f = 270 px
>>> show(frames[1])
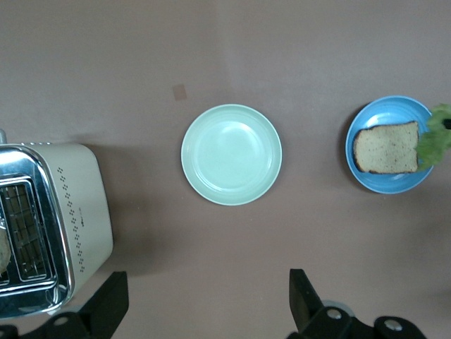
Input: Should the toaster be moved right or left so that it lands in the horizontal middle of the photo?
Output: right
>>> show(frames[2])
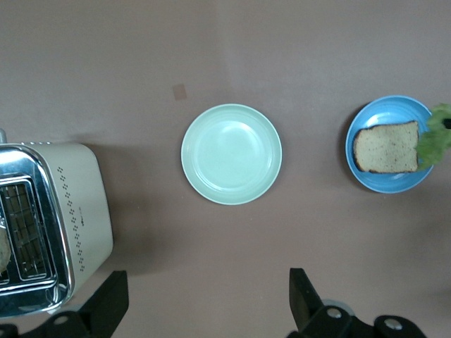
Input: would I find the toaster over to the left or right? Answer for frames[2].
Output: left
